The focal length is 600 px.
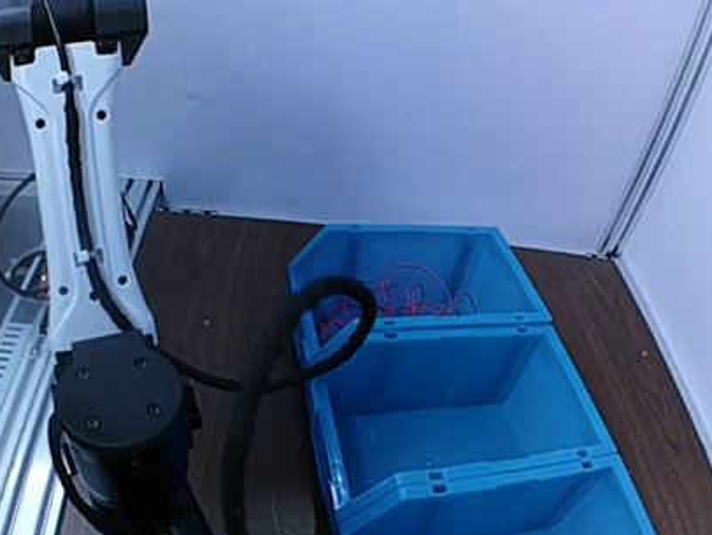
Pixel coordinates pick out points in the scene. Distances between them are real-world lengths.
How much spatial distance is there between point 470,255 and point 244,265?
0.273 m

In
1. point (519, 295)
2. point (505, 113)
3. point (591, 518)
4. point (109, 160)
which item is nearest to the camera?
point (109, 160)

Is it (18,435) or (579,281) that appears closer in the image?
(18,435)

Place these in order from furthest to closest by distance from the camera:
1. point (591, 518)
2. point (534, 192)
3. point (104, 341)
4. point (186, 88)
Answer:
point (534, 192) → point (186, 88) → point (591, 518) → point (104, 341)

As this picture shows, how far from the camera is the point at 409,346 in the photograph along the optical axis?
52.7 centimetres

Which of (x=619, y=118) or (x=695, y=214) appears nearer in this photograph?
(x=695, y=214)

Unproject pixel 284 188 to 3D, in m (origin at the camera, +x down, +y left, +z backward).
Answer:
(-0.114, 0.101, -0.848)

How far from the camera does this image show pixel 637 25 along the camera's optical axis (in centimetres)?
71.2

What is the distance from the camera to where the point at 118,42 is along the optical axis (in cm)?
28.7

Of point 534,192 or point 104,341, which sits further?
point 534,192

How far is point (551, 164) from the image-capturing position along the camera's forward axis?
0.853 meters

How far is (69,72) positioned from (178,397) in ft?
0.586

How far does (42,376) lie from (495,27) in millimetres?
672

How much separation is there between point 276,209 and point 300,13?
0.983 ft

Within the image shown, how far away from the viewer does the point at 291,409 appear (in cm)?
57.4

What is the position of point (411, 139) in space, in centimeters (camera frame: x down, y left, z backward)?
(-17.7, -7.7, -81.2)

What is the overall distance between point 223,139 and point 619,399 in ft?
2.015

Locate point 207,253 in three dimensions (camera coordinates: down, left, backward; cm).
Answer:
(-1.8, 18.5, -72.9)

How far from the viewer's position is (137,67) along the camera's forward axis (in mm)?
709

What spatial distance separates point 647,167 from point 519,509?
1.999ft

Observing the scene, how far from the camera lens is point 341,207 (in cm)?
87.7

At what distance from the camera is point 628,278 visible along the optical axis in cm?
87.5

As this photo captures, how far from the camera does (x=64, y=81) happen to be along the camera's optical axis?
274 mm
